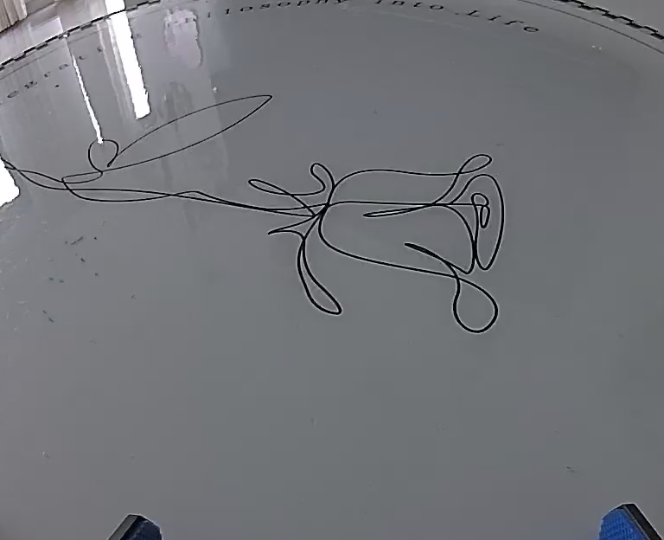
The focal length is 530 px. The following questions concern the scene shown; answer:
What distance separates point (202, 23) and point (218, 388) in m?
0.348

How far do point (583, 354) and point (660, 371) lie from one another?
0.025 m

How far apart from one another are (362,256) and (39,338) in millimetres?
110

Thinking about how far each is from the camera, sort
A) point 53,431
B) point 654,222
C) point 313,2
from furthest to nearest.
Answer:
1. point 313,2
2. point 654,222
3. point 53,431

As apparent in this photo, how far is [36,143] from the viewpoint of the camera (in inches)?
10.48

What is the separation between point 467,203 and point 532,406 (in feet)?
0.277

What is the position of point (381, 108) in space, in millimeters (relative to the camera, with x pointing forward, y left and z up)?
(244, -22, 77)

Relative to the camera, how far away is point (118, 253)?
7.18 inches

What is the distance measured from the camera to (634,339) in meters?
0.137

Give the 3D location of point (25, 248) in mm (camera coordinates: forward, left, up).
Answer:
(194, 126, 14)

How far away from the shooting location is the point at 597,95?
256 mm

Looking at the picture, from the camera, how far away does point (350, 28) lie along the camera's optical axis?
339 mm

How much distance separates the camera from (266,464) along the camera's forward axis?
11.9 cm

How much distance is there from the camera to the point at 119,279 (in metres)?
0.172

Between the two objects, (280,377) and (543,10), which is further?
(543,10)

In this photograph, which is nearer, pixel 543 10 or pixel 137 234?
pixel 137 234

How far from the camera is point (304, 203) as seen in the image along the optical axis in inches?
7.54

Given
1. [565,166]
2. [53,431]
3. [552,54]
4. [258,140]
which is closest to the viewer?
[53,431]

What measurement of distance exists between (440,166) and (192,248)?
0.099 metres

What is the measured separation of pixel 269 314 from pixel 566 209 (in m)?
0.113

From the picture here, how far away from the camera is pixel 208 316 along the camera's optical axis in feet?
0.510

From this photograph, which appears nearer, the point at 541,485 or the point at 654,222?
the point at 541,485

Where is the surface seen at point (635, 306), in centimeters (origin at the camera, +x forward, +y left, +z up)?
(14.6, -9.3, -0.8)
